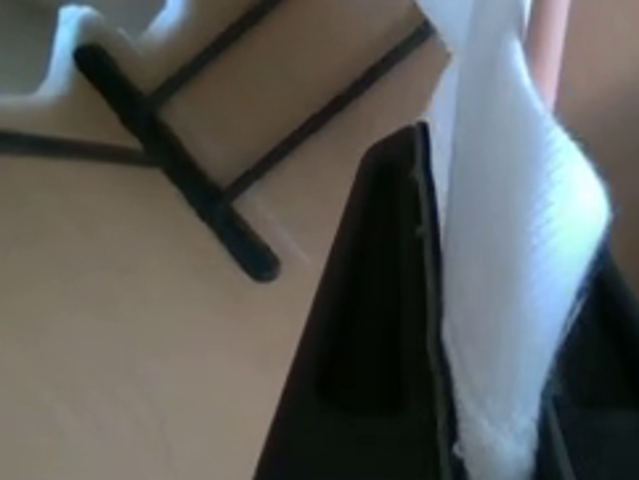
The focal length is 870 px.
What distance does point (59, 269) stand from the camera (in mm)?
1169

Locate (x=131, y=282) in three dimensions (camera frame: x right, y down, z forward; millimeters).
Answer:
(-245, 55, 1152)

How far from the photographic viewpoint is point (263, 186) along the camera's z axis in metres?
1.13

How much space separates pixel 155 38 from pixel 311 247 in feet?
1.14

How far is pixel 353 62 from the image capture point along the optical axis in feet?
3.60

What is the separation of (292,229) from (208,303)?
14.7 cm

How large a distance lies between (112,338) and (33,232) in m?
0.18

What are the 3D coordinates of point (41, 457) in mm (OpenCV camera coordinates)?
(-368, 289, 1186)

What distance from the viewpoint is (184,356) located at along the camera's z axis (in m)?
1.15

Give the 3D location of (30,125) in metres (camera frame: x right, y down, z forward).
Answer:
(-0.381, -0.152, 1.159)

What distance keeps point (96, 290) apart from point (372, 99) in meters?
0.44

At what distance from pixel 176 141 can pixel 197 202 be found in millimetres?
89

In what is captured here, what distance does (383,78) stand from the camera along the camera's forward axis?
3.583ft

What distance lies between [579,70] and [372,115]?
0.27 m

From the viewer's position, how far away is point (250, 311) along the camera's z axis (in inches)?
44.37

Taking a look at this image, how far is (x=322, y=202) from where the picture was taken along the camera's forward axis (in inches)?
44.04

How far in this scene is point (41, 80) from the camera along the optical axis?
108.7cm

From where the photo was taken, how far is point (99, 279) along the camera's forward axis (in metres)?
1.16
